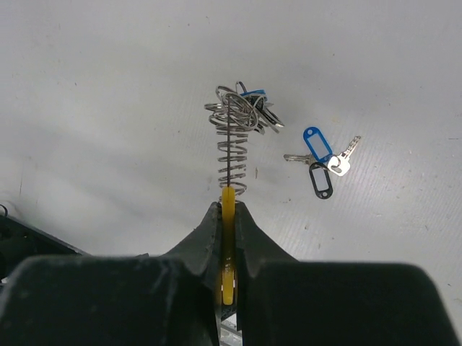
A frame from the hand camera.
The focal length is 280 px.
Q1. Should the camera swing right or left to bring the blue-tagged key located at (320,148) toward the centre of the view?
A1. Right

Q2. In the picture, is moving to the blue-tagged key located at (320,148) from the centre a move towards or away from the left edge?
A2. Away from

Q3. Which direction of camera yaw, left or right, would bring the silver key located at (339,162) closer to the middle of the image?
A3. Right

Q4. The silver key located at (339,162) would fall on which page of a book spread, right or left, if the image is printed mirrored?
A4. Left

